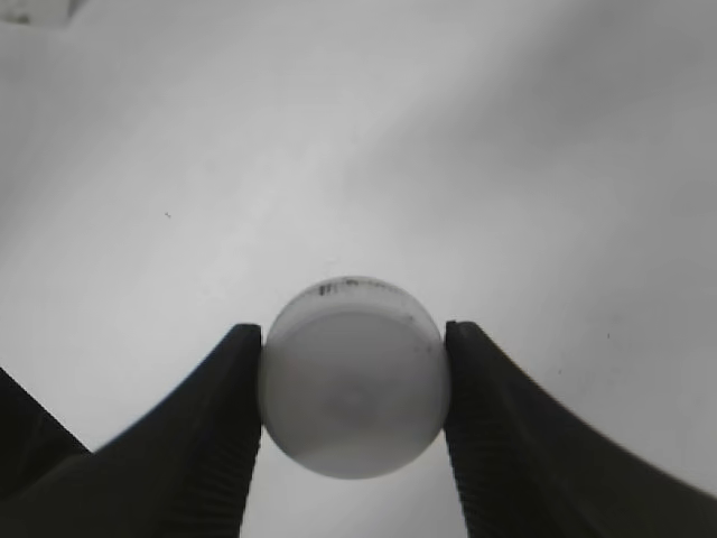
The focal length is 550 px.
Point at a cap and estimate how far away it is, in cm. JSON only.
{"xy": [353, 378], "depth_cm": 11.8}
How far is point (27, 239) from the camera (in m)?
0.277
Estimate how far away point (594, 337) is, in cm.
25.2
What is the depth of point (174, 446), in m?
0.074
